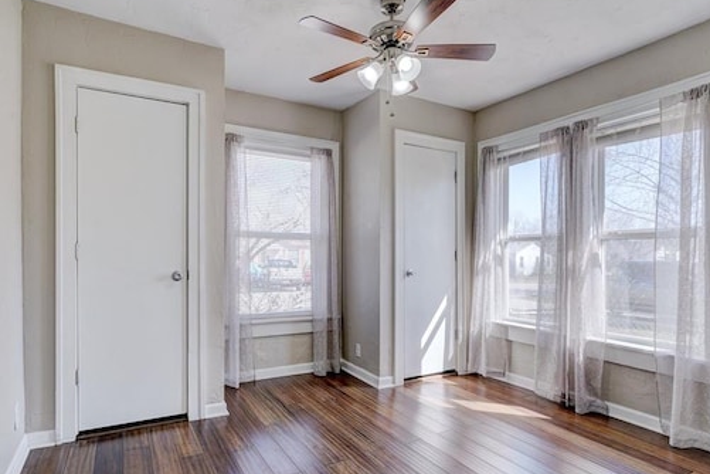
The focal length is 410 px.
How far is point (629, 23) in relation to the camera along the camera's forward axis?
2639 millimetres

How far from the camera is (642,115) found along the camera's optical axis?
2.92m

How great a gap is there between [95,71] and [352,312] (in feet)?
9.10

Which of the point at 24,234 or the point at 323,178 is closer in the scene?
the point at 24,234

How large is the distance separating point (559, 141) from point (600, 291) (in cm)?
122

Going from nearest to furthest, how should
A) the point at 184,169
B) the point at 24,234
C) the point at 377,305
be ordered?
the point at 24,234 → the point at 184,169 → the point at 377,305

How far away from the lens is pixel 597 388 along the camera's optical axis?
3.02 meters

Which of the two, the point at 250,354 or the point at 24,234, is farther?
the point at 250,354

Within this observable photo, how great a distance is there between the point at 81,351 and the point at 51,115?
4.73 ft

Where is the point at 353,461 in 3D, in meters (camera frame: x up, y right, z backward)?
(-1.27, -0.01, -2.25)

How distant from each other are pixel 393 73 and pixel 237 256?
2053 mm

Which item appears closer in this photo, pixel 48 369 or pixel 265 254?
pixel 48 369

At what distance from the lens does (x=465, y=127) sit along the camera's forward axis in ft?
14.0

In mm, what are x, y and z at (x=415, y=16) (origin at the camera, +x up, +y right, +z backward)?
(1048, 291, -2023)

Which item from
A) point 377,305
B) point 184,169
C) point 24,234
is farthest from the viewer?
point 377,305

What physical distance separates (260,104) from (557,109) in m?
2.61

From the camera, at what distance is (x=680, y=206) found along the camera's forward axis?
2.60m

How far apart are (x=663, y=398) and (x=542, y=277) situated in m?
1.16

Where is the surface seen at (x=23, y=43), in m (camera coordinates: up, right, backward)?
(1.13, -1.94, -2.45)

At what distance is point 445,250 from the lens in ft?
13.2

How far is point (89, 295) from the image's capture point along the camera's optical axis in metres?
2.53

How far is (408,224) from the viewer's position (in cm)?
380

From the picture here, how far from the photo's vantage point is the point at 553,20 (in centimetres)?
262
